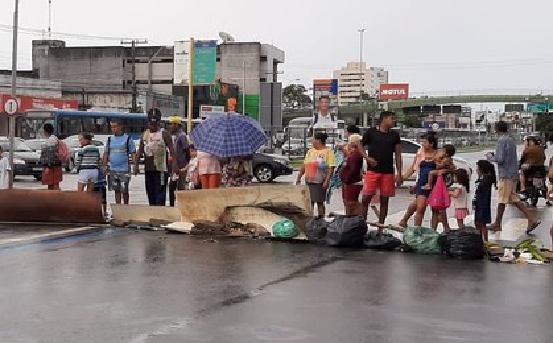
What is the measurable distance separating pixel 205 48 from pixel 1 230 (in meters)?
37.4

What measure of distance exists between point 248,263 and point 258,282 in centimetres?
136

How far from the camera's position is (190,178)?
14147 millimetres

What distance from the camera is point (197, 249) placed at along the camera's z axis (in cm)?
1107

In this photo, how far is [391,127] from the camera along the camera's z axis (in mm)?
12704

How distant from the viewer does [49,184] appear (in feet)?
52.2

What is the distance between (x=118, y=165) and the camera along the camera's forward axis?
1530 centimetres

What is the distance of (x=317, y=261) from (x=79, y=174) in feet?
20.9

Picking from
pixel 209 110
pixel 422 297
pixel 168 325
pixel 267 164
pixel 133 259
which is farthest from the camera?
pixel 209 110

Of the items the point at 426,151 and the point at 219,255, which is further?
the point at 426,151

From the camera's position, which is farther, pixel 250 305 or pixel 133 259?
pixel 133 259

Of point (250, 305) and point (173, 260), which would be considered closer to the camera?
point (250, 305)

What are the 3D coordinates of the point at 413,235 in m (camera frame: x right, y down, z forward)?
(1.80, 0.84, 11.11)

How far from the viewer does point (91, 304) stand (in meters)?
7.33

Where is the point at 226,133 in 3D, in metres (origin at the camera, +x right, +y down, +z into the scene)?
(-0.84, -0.63, 13.46)

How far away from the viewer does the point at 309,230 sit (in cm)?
1179

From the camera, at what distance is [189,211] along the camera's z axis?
12796 mm

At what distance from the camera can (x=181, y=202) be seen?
12.8 m

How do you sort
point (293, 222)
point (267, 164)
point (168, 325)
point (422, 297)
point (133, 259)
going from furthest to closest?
point (267, 164), point (293, 222), point (133, 259), point (422, 297), point (168, 325)

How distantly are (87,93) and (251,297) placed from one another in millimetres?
70694

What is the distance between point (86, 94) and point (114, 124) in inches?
2486

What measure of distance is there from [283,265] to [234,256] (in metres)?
0.91

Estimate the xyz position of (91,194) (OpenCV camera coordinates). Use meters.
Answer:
(-3.12, 0.39, 13.54)
